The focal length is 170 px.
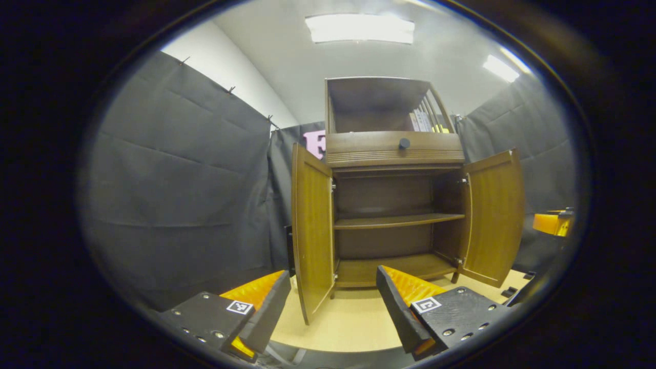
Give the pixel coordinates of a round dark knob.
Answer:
(404, 143)

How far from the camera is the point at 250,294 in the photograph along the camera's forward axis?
0.277 feet

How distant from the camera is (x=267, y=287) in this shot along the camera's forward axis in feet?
0.328

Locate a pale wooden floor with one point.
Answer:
[353, 318]
